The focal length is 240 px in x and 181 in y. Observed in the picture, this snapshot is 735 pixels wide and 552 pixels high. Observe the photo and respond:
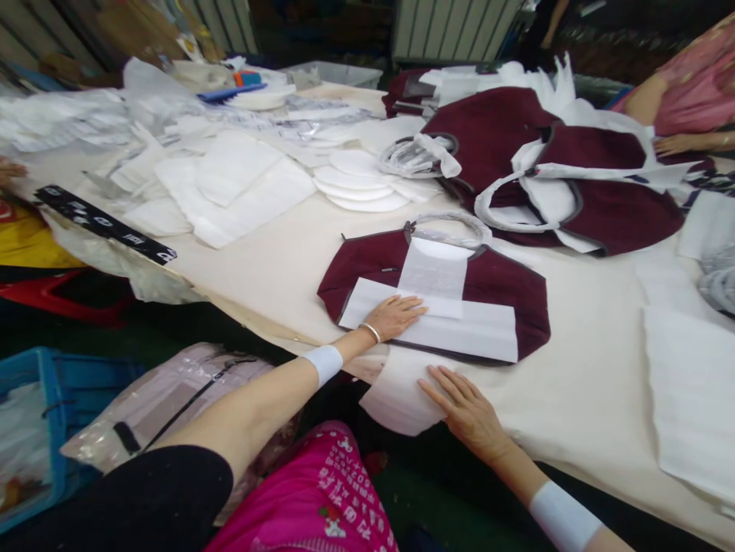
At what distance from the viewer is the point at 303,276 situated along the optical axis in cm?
57.3

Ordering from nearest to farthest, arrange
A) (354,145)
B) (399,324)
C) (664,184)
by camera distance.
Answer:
(399,324) → (664,184) → (354,145)

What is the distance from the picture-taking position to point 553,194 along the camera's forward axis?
642 mm

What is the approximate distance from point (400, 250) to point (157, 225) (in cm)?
64.9

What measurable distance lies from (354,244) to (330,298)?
0.204 m

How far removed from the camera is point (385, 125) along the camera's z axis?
96.4 centimetres

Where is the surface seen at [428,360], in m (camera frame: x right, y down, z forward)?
(0.112, 0.205, 0.444)

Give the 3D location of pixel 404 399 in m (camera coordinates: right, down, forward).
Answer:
(0.064, 0.281, 0.415)

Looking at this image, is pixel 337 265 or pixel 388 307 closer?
pixel 388 307

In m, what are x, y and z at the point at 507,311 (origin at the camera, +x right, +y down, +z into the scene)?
(0.290, 0.096, 0.501)

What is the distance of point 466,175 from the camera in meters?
0.706

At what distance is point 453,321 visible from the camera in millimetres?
492

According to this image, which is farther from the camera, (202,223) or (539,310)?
(202,223)

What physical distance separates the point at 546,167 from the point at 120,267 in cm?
128.0

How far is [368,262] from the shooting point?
23.08 inches

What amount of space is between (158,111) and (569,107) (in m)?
1.456

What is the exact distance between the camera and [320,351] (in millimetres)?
369

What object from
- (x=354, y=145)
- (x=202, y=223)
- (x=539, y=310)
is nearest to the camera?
(x=539, y=310)

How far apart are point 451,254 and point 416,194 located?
0.313m

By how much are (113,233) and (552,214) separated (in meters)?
1.188

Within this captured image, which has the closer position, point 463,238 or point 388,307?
point 388,307

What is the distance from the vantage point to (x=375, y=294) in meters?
0.522

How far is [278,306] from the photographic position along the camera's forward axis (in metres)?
0.539
